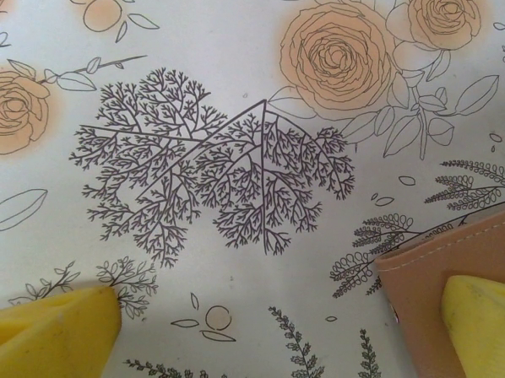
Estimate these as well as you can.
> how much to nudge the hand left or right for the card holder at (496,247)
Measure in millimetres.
right by 64 mm
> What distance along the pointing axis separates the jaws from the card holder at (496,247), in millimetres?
8 mm
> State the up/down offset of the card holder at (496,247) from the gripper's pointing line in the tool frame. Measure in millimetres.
up by 11 mm
